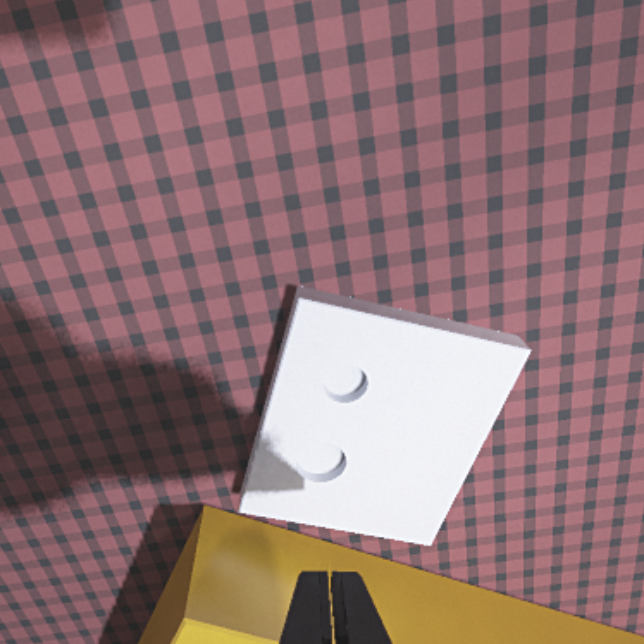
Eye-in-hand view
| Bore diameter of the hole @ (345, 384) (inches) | 0.5 in |
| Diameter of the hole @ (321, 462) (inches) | 0.6 in |
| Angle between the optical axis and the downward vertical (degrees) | 27 deg |
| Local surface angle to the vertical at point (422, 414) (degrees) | 90 deg |
